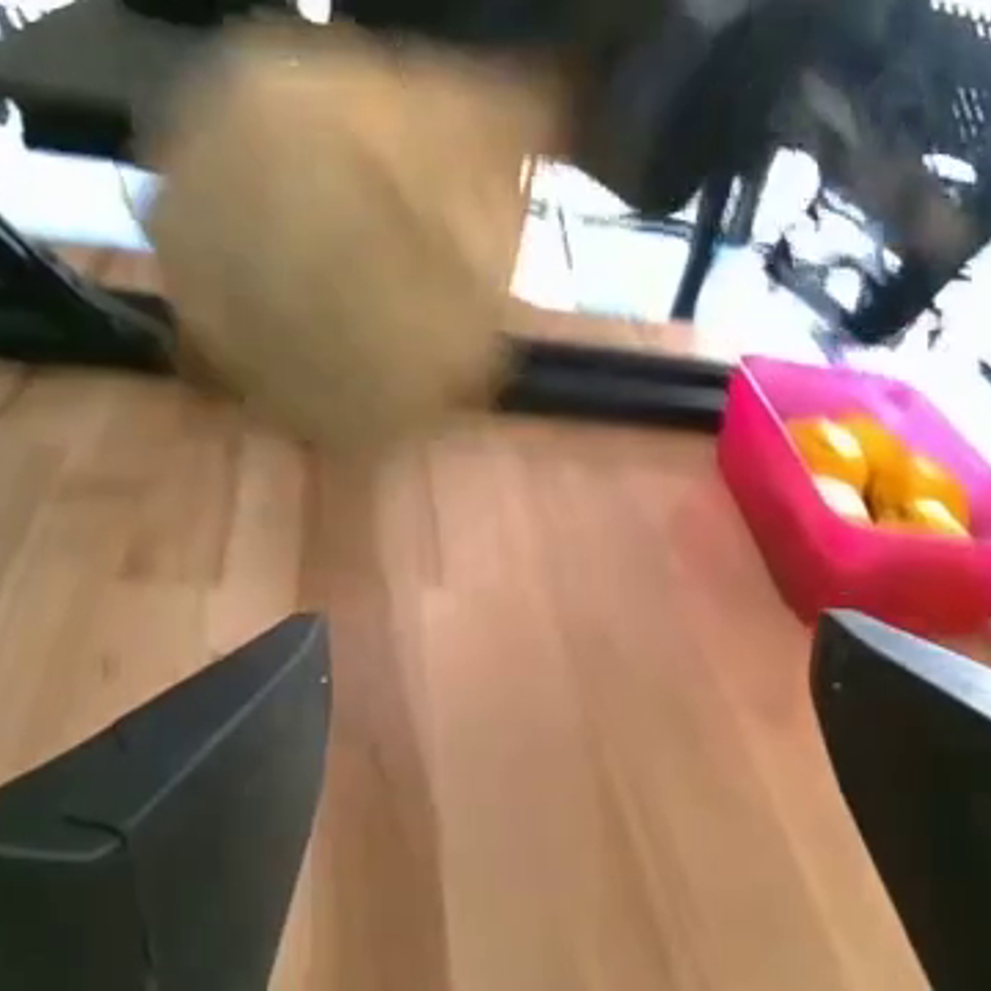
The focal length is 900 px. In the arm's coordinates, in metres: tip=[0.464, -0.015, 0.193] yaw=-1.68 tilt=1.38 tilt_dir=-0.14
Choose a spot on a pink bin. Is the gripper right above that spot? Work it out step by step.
Pink bin: pixel (931, 582)
Where the gripper would land: below the image
Offset right in the image ≈ 0.228 m
Offset up in the image ≈ 0.266 m
Image right, in the arm's axes = (cos(yaw), sin(yaw)) = (cos(-1.68), sin(-1.68)) = (-0.109, -0.994)
Image up, in the arm's axes = (-sin(yaw), cos(yaw)) = (0.994, -0.109)
Move = offset right * image right + offset up * image up = 0.228 * (-0.109, -0.994) + 0.266 * (0.994, -0.109) = (0.240, -0.256) m
Target = tip + move = (0.464, -0.015) + (0.240, -0.256) = (0.704, -0.271) m
Length of the move = sqrt(0.240^2 + (-0.256)^2) = 0.351 m
Lined up (within 0.02 m)? 0.351 >= 0.02, so no
